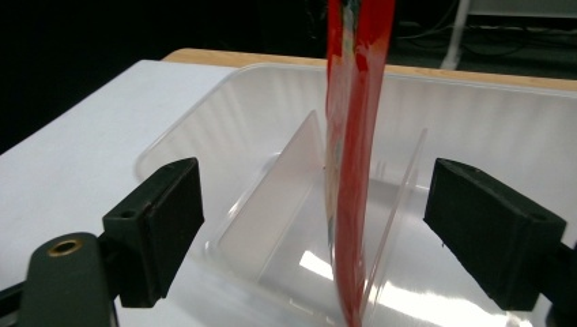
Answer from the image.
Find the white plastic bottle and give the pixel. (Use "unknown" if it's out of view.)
unknown
Can the camera see the bin right now? Reply YES or NO.
YES
